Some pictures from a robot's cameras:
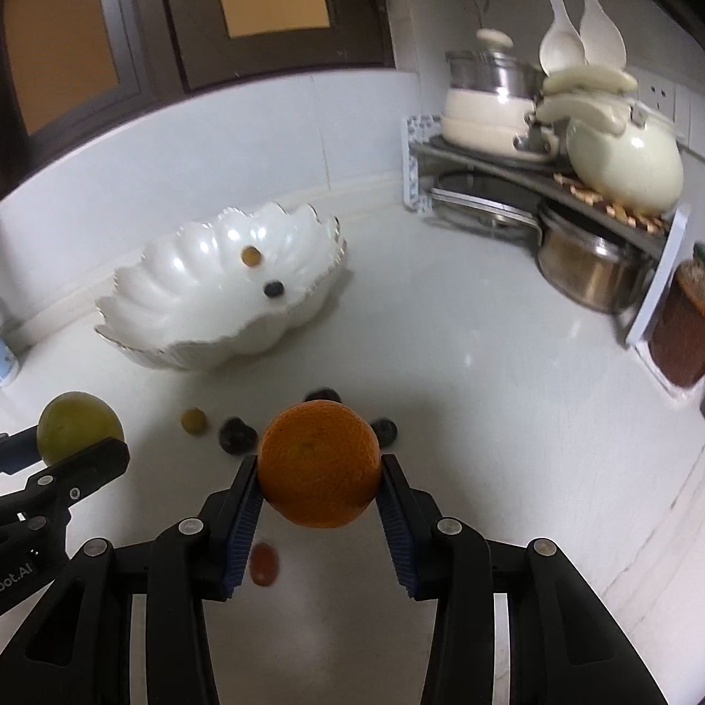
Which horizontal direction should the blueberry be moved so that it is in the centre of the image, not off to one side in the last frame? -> right
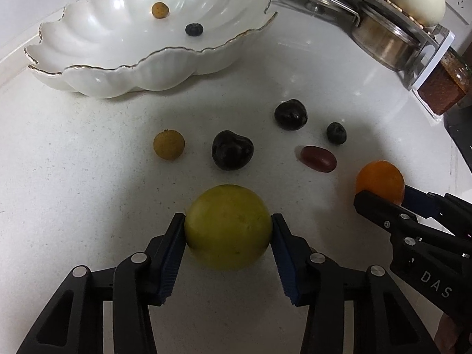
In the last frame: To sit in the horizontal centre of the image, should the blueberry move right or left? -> left
